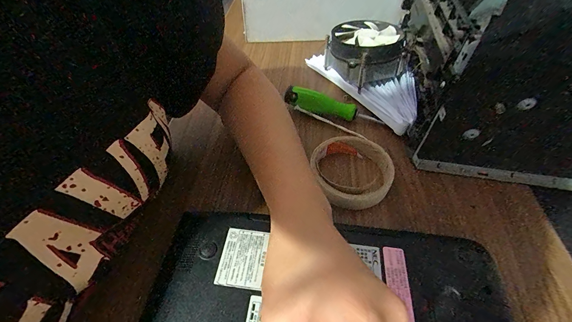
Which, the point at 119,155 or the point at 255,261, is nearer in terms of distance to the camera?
the point at 119,155

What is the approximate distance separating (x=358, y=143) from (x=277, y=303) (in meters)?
0.229

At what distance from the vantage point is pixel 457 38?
27.1cm

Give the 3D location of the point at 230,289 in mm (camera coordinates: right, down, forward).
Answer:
(-40, 94, 202)

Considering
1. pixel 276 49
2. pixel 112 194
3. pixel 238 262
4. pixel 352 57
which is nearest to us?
pixel 112 194

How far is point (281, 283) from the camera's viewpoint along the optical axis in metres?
0.140

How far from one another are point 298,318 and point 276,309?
1.5cm

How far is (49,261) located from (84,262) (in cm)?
1.8

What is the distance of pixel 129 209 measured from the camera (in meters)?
0.196

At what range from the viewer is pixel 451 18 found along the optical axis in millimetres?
293

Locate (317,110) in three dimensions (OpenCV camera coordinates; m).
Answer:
(0.042, -0.067, 0.366)

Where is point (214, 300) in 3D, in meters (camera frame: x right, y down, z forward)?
(-0.051, 0.100, 0.199)

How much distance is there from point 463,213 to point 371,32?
0.841ft

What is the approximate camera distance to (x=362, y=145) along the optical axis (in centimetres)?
32.4

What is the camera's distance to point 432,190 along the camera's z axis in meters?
0.302

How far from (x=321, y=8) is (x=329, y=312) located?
0.522 meters

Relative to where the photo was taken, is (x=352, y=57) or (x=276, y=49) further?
(x=276, y=49)

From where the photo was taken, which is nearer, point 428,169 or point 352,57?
point 428,169

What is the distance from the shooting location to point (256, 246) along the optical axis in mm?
223

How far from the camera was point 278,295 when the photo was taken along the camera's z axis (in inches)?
5.46

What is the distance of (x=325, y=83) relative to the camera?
0.441 meters

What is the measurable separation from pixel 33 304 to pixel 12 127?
0.184m

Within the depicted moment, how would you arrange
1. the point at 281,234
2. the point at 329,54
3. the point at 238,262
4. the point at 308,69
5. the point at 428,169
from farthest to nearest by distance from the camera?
the point at 308,69 → the point at 329,54 → the point at 428,169 → the point at 238,262 → the point at 281,234
